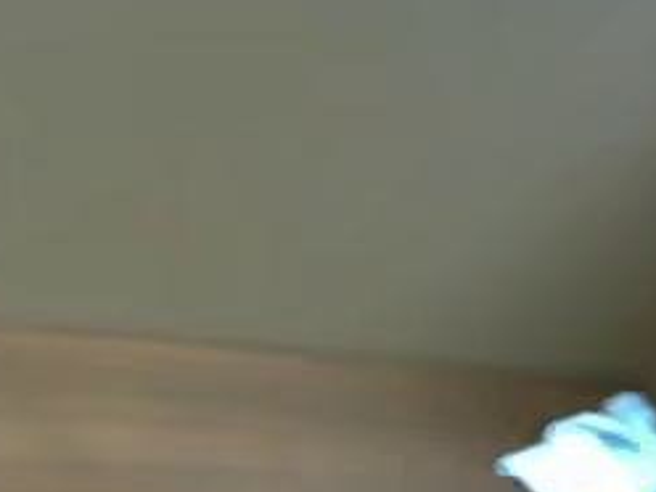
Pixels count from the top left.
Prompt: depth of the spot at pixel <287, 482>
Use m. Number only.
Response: 0.712

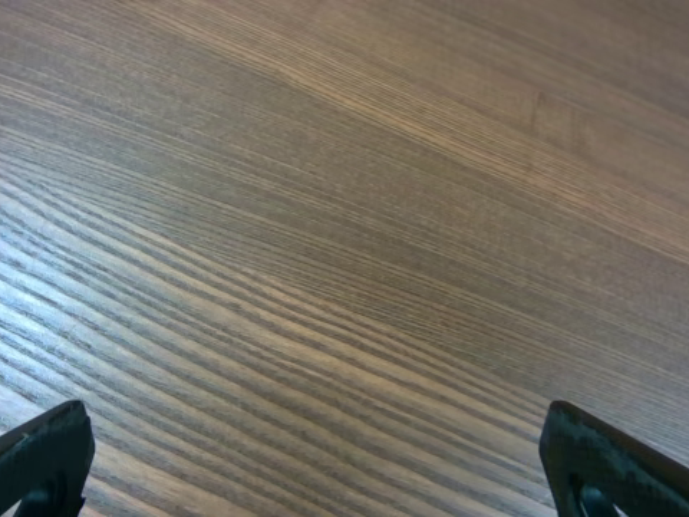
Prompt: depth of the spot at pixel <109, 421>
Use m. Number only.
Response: 0.162

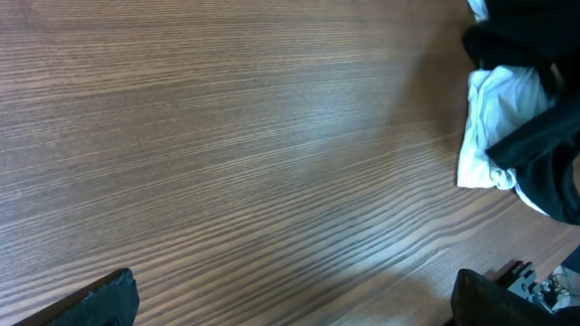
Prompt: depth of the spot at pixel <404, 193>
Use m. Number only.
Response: 0.404

